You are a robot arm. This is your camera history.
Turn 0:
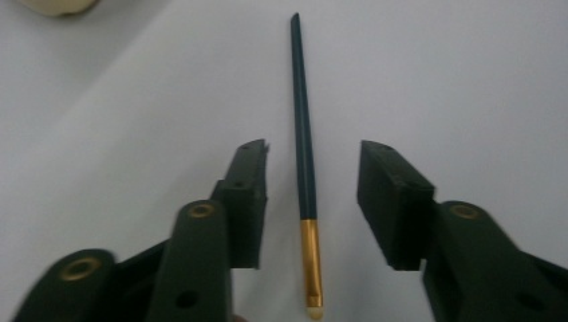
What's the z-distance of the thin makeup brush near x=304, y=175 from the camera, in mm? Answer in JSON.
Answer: {"estimate_mm": 135}
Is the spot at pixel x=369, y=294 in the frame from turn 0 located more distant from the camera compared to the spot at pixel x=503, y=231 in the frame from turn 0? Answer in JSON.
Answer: {"estimate": true}
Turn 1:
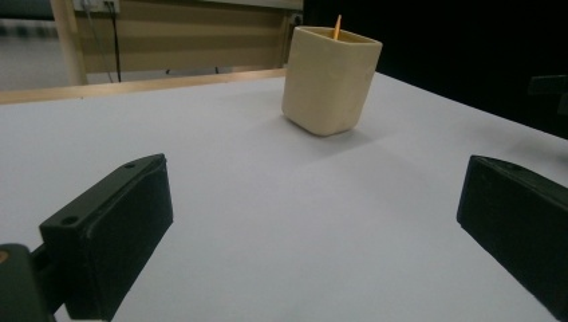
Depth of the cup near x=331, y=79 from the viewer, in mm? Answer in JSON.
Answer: {"estimate_mm": 310}
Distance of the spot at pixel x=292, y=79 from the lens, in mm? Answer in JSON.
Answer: {"estimate_mm": 346}
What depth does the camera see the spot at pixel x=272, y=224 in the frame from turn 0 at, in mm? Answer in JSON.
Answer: {"estimate_mm": 135}
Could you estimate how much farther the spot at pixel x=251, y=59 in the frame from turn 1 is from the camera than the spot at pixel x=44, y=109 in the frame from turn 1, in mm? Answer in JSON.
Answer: {"estimate_mm": 1536}
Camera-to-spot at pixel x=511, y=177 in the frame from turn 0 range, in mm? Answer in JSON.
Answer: {"estimate_mm": 139}
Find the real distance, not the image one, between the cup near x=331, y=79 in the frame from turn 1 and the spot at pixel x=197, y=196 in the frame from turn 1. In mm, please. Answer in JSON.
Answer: {"estimate_mm": 183}
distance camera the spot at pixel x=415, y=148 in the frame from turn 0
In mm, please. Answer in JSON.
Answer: {"estimate_mm": 143}
